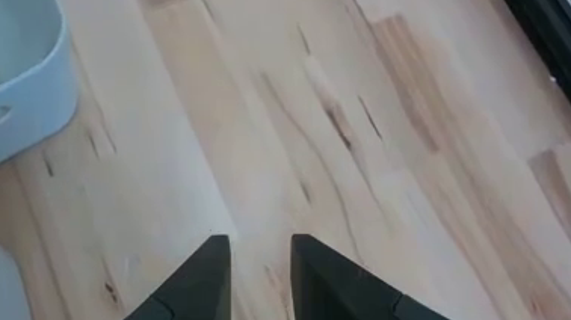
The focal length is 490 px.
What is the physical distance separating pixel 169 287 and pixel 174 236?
7.43 inches

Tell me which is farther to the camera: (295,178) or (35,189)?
(295,178)

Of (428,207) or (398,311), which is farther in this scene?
(428,207)

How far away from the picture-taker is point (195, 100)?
28.3cm

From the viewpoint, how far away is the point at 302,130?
0.962 ft

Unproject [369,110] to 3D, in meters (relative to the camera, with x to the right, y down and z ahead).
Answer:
(0.049, -0.029, 0.306)

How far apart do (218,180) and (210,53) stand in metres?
0.079

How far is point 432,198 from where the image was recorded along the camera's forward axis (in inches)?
11.81

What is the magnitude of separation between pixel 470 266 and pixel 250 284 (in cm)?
12.7

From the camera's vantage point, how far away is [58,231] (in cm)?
24.5

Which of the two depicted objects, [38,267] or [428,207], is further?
[428,207]

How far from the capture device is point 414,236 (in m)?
0.291

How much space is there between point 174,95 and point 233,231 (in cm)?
8.6

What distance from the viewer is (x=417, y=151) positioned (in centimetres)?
30.6

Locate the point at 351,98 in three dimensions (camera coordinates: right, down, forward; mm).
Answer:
(38, -37, 306)

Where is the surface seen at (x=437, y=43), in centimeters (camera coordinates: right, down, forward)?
(9.5, -7.5, 33.0)

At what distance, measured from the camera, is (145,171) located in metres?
0.265

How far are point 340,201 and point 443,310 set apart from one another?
0.081m

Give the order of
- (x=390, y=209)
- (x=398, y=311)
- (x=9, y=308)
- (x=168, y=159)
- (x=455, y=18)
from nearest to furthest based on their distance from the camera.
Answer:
(x=398, y=311)
(x=9, y=308)
(x=168, y=159)
(x=390, y=209)
(x=455, y=18)

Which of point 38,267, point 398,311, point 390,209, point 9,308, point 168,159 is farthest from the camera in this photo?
point 390,209

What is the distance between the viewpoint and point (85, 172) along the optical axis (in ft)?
0.843

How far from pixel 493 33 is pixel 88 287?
29.6 cm

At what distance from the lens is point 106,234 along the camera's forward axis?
0.250 metres
